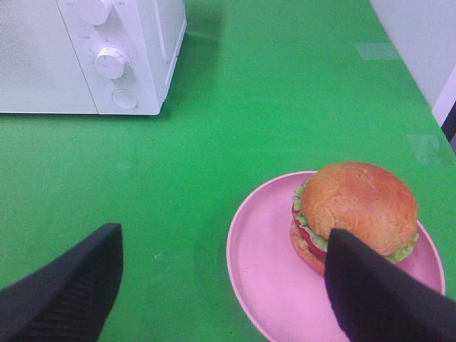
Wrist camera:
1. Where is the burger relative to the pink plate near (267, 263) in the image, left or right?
Right
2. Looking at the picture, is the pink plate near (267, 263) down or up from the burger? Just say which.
Down
